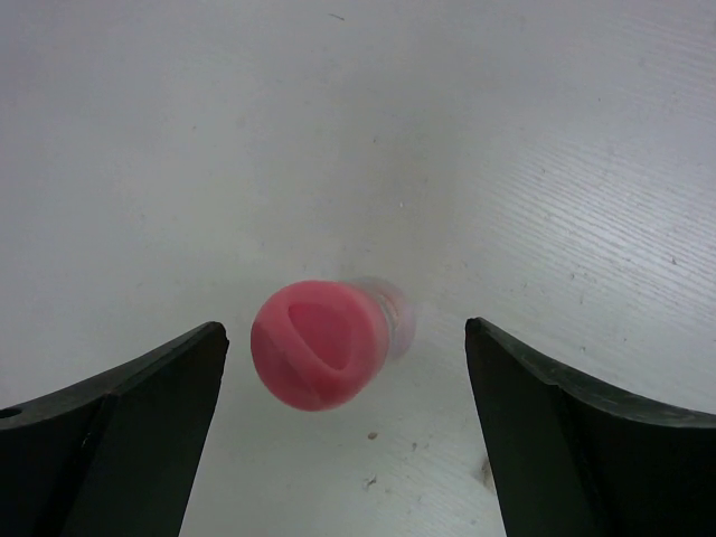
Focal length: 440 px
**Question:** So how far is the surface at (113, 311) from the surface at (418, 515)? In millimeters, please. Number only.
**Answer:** 234

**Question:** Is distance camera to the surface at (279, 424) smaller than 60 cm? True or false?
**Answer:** True.

